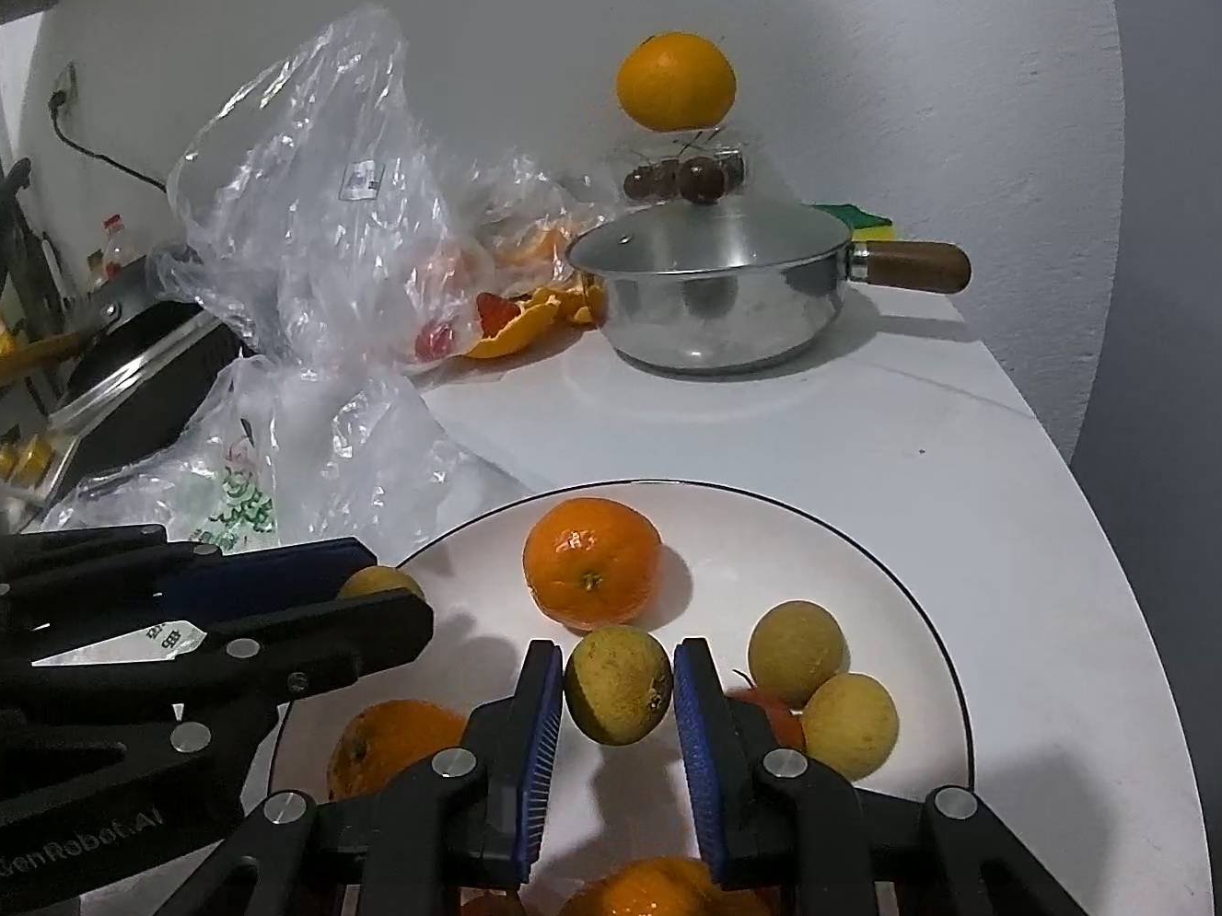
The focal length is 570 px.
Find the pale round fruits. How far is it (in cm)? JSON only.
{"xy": [810, 678], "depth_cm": 13.0}
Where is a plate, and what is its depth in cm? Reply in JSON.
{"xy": [870, 603], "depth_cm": 13.9}
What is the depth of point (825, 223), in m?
0.288
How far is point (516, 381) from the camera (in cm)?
33.7
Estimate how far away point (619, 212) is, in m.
0.412
